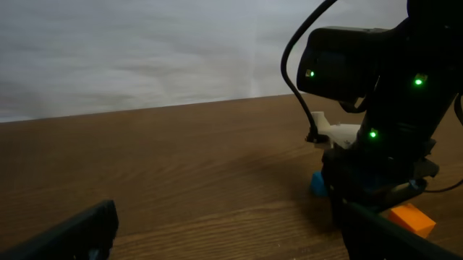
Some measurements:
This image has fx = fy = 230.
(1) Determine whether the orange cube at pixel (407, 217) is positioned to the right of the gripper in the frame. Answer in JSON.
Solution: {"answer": true}
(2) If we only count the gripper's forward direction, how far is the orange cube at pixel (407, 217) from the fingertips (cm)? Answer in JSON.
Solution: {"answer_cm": 10.7}
